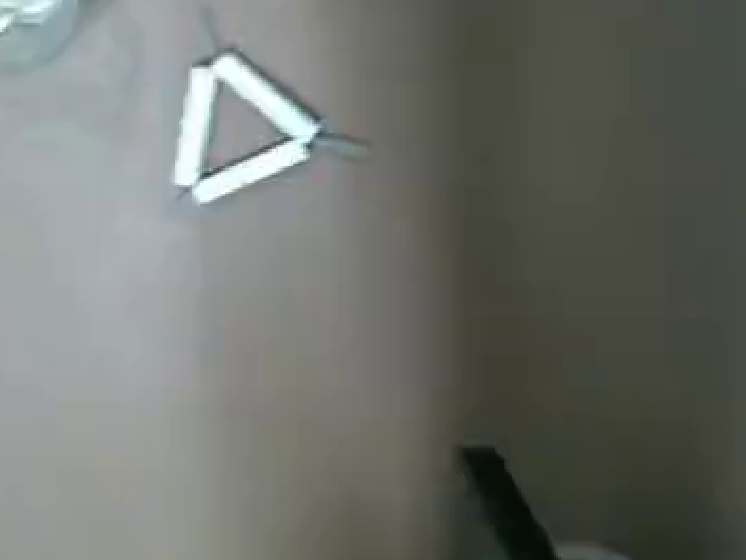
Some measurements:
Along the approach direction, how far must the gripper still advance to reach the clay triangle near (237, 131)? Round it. 23 cm in the pointing direction.
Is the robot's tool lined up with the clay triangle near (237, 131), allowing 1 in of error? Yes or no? no
